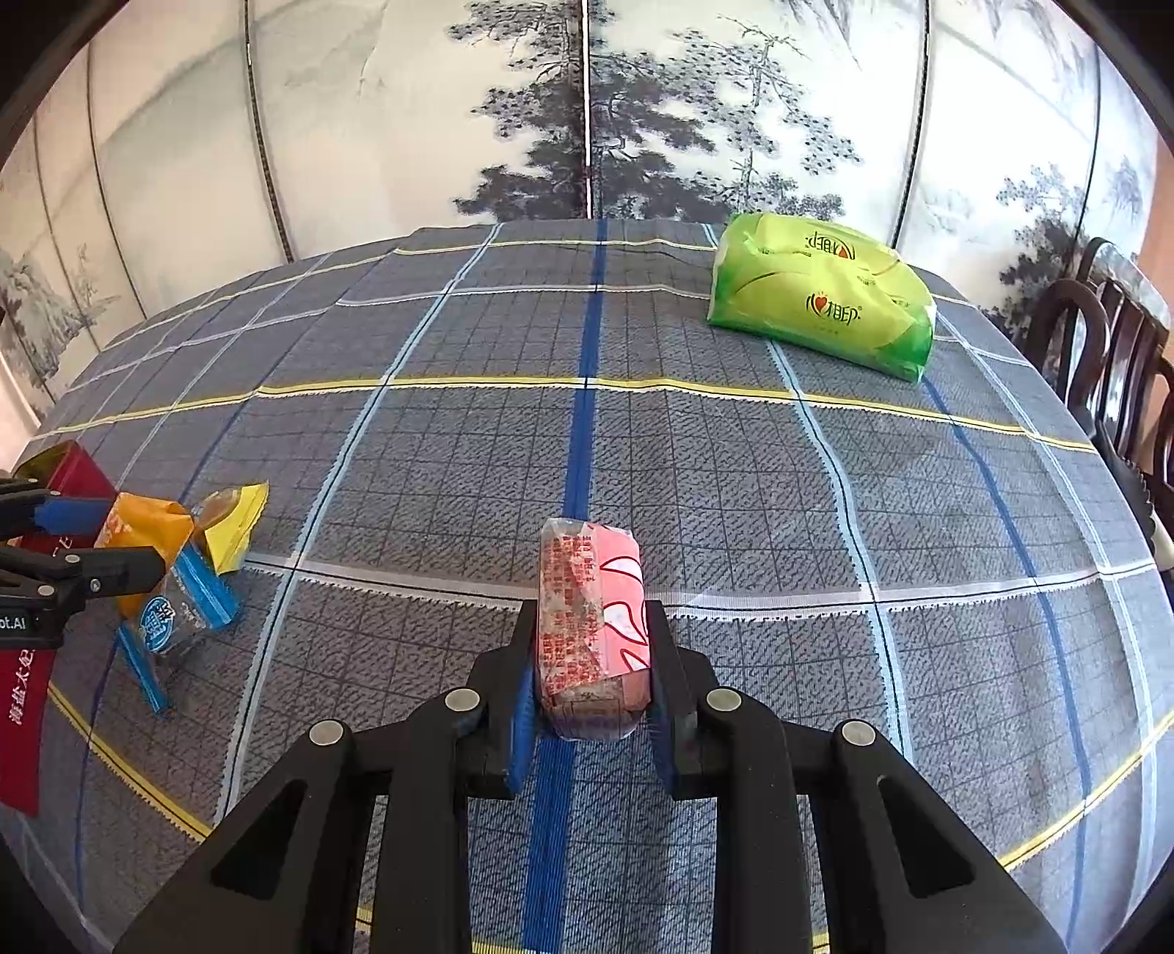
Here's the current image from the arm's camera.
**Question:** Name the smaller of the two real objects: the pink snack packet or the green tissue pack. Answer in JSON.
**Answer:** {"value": "pink snack packet"}

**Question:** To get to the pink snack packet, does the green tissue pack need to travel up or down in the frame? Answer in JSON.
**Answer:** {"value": "down"}

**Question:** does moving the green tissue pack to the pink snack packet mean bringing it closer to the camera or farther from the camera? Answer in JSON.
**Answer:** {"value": "closer"}

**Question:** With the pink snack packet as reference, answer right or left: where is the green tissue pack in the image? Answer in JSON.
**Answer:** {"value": "right"}

